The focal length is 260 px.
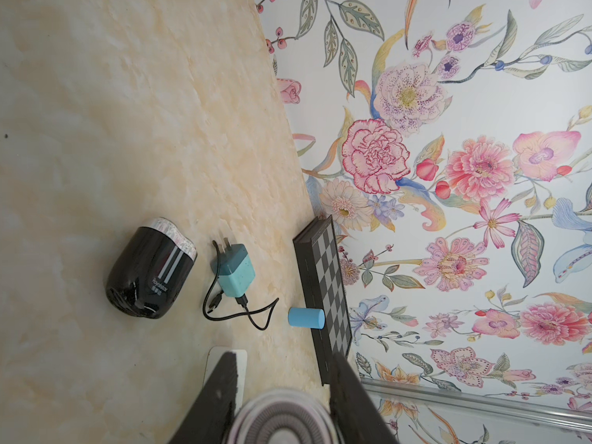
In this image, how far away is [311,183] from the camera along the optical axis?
621 mm

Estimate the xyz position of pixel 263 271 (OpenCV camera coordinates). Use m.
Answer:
(-0.051, 0.070, 0.398)

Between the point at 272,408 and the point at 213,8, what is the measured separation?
0.428 m

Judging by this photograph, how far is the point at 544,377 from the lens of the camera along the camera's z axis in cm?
71.5

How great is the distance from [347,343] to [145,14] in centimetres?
67.5

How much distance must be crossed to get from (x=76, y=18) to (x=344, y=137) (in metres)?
0.446

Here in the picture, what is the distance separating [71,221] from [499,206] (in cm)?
65.8

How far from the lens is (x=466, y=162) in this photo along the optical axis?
50.7cm

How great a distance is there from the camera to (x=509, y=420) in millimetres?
783

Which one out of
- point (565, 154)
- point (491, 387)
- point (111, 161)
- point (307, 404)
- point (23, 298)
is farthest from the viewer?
point (491, 387)

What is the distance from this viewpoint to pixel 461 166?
51.4cm

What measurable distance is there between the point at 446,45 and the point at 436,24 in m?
0.034

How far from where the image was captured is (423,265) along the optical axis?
64.8 centimetres

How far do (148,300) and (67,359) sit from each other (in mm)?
56

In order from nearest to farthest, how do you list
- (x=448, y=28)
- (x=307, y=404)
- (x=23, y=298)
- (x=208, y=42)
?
(x=307, y=404) → (x=23, y=298) → (x=208, y=42) → (x=448, y=28)

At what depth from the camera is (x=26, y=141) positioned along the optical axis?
0.155m

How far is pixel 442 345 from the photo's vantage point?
76.4 centimetres

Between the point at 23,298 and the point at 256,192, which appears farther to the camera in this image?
the point at 256,192

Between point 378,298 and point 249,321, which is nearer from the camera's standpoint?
point 249,321

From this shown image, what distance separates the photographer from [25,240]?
0.493ft

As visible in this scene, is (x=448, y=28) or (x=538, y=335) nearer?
(x=448, y=28)

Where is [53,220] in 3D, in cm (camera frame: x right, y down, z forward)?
(-15.9, -0.1, 16.4)

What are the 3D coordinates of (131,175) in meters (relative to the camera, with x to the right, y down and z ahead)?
(-0.141, -0.037, 0.217)
